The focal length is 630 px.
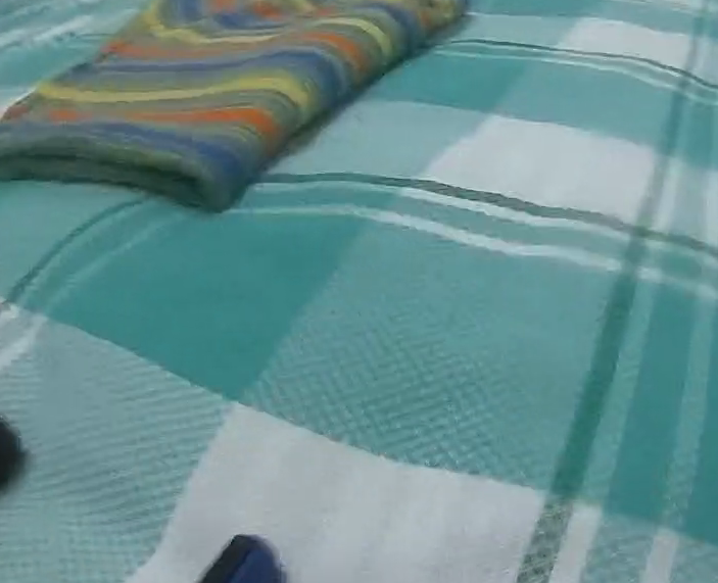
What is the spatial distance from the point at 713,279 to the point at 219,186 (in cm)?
15.1

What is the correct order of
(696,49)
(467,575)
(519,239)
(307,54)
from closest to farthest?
(467,575) → (519,239) → (307,54) → (696,49)

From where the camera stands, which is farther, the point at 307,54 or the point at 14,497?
the point at 307,54

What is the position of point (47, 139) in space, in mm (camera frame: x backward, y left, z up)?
(-248, 140, 68)

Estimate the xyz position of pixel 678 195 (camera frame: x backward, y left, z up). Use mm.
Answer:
(-182, -100, 33)

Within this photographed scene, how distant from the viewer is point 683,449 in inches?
4.15

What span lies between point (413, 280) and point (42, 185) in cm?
17.7

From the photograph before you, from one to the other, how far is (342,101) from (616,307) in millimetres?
167

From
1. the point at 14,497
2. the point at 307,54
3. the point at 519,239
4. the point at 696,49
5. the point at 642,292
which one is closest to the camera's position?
the point at 14,497

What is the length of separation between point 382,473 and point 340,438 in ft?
0.04

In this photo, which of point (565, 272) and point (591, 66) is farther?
point (591, 66)

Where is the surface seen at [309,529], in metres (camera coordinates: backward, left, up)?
(-0.104, 0.010, -0.040)

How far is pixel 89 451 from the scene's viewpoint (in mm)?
125

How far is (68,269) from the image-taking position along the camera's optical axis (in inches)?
7.25

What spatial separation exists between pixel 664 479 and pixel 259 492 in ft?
0.24

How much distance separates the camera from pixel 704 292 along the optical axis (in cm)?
14.2

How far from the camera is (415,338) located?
0.458ft

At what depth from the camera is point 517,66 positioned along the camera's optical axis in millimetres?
286

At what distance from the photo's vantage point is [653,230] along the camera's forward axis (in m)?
0.17

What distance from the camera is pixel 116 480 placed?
0.12 m

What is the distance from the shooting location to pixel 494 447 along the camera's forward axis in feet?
0.37

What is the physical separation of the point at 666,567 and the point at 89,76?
1.114ft

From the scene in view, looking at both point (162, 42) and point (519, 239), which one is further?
point (162, 42)
